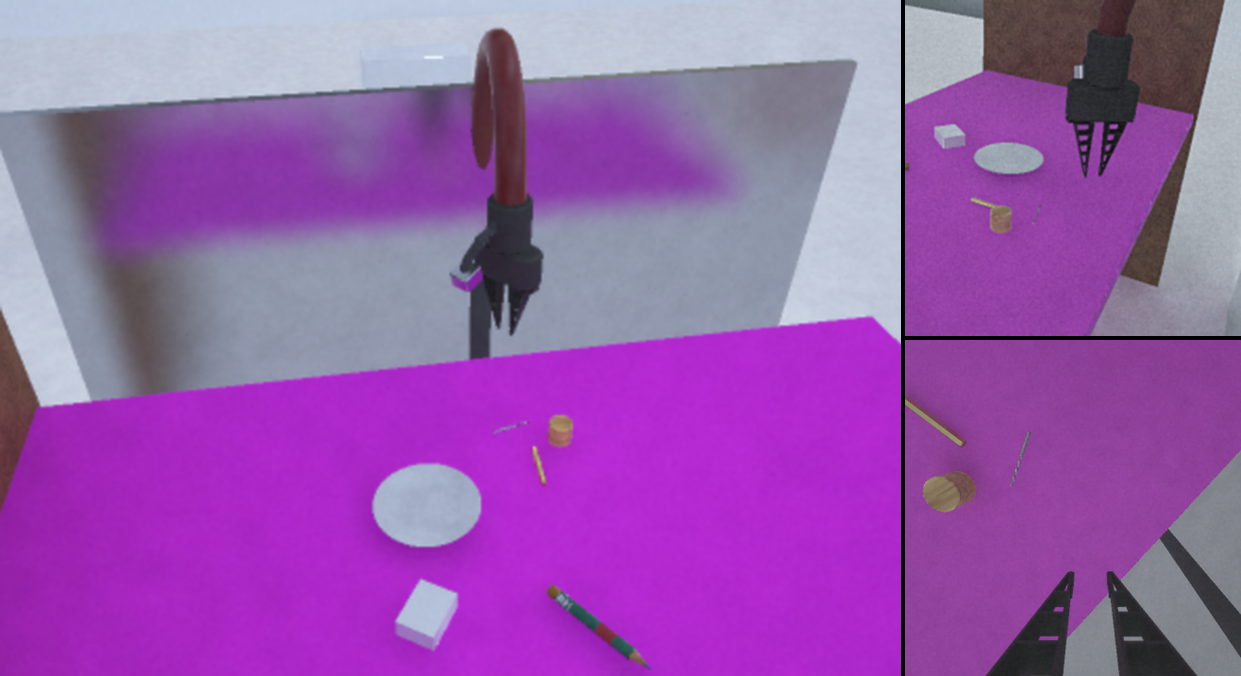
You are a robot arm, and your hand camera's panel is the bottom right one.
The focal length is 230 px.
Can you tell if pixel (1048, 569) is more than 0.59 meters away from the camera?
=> No.
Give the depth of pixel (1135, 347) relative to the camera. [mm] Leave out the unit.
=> 197
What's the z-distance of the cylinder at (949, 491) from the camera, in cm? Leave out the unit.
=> 21.4
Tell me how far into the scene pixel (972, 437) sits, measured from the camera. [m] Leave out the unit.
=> 0.231
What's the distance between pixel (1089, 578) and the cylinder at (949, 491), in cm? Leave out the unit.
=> 17.3
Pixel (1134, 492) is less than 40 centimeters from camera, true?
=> Yes.
